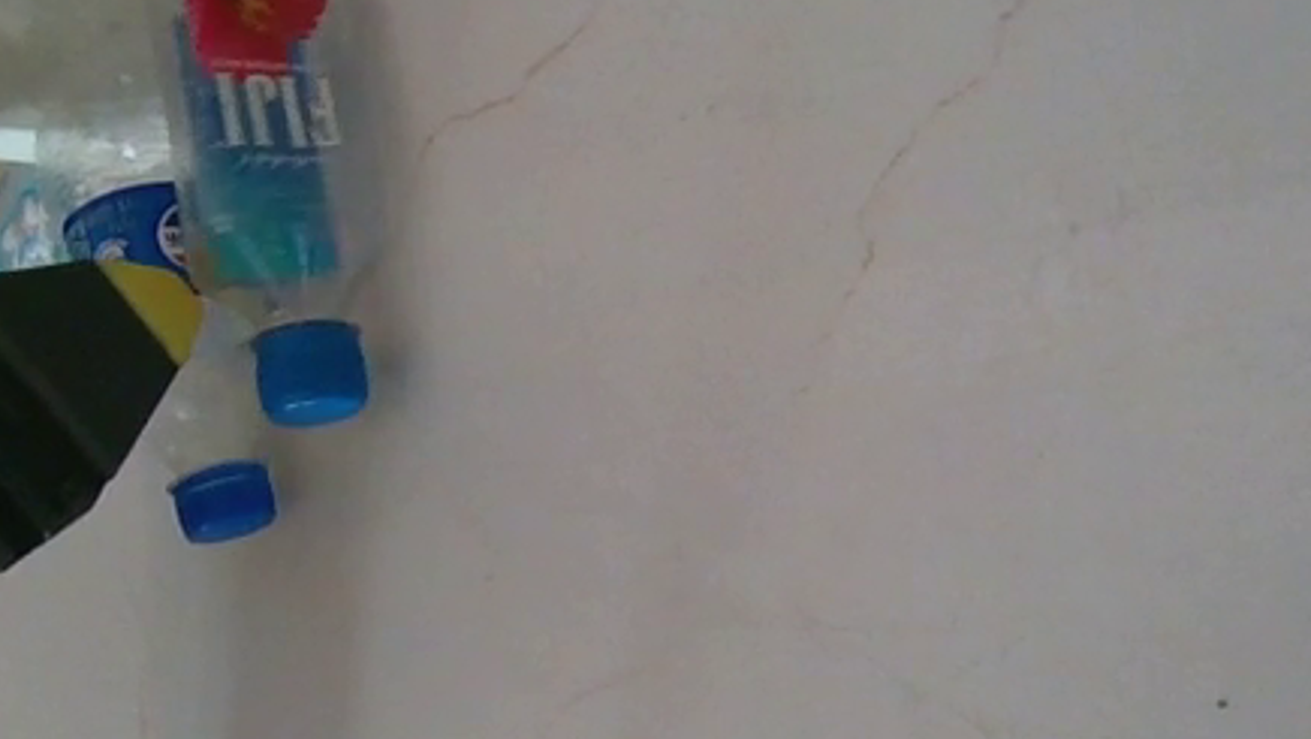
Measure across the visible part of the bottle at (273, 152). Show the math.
Actual size ≈ 6.2 cm
Edge pixels: (177, 167), (371, 137)
Apparent size = √((371 − 177)² + (167 − 137)²) = 196 px
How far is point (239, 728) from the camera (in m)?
0.430
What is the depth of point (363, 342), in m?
0.373
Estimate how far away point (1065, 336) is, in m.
0.218
